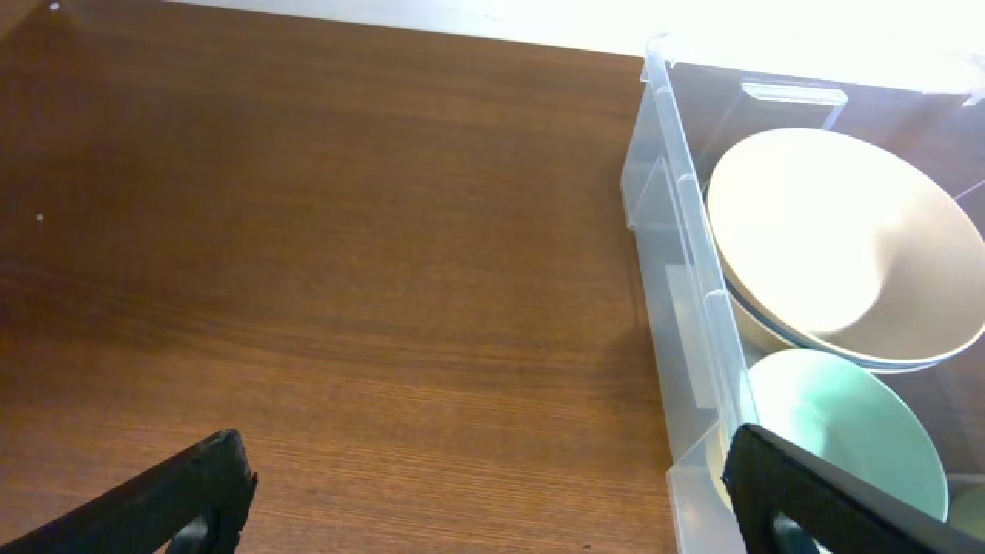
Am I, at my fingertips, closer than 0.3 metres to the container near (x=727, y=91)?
no
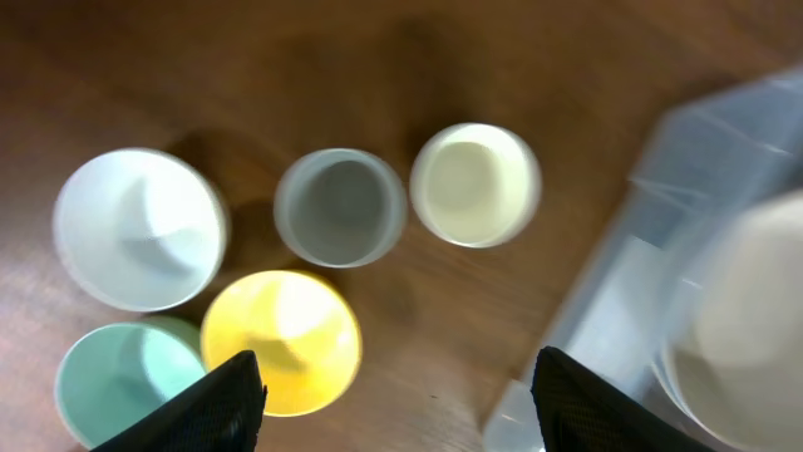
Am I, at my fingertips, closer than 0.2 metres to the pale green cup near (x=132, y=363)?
no
